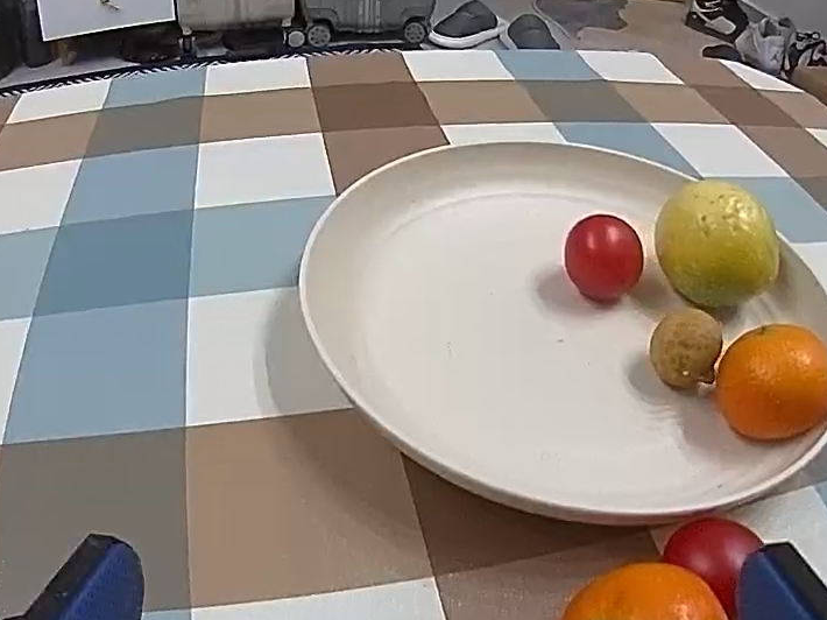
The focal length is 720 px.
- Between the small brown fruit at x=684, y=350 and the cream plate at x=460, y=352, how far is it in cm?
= 7.7
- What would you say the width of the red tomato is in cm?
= 3.3
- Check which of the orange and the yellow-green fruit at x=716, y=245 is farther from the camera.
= yellow-green fruit
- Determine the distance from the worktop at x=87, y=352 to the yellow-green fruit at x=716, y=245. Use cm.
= 23.8
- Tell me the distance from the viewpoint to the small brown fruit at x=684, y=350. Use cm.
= 23.1
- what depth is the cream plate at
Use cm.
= 25.1
